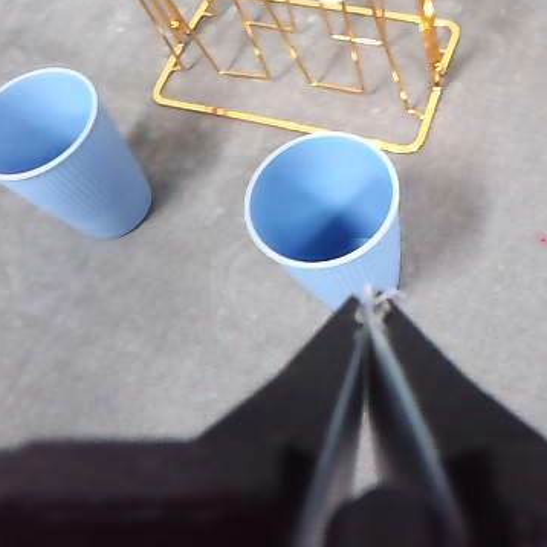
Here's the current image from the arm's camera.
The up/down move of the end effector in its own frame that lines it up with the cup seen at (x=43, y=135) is 71 mm down.
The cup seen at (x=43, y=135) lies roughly 411 mm from the fingertips.
